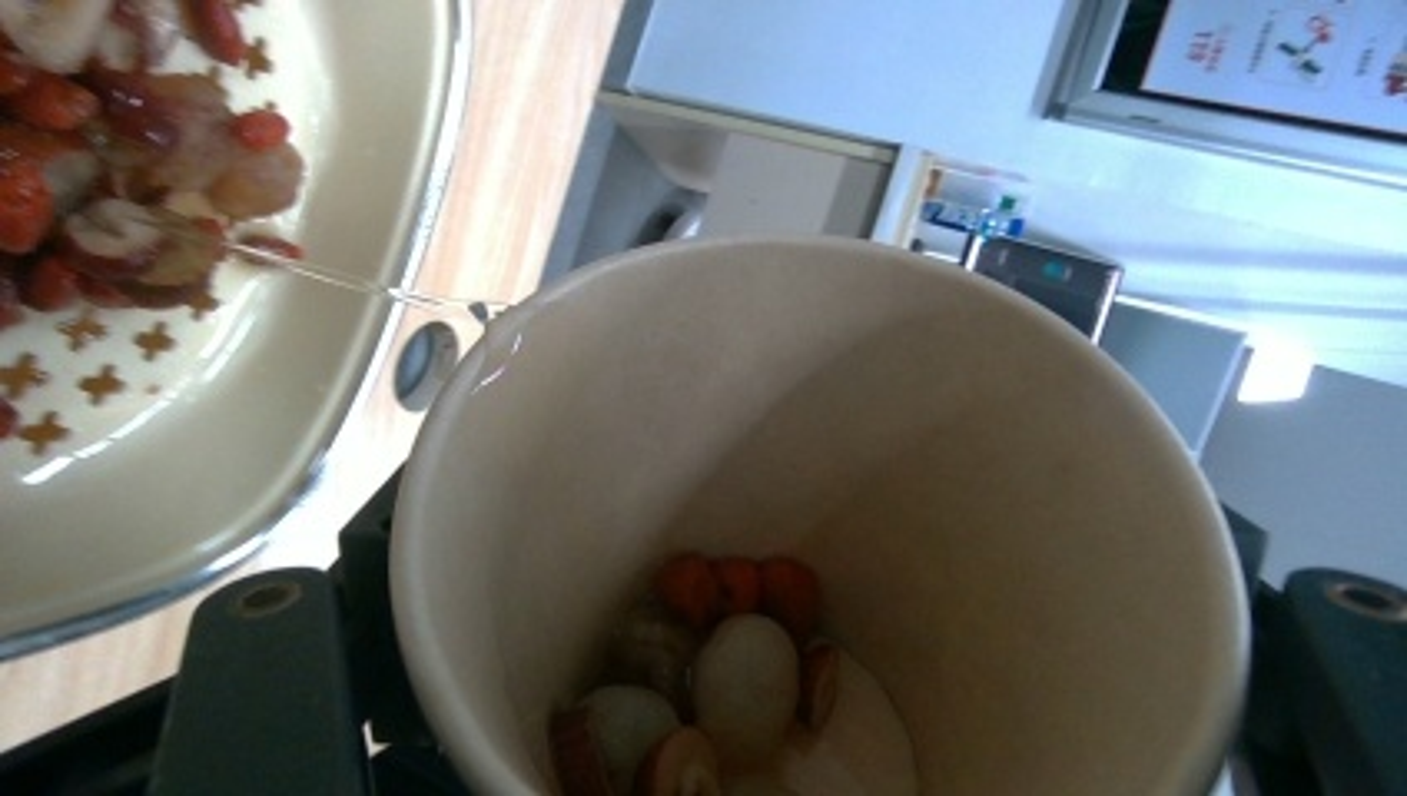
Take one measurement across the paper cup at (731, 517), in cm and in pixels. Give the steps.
Physical span ≈ 7.8 cm
Endpoints: (396, 517), (1219, 517)
Apparent span = 1219 - 396 = 823 px
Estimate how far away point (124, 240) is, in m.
0.10
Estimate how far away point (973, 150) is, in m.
1.34
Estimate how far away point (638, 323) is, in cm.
9.2
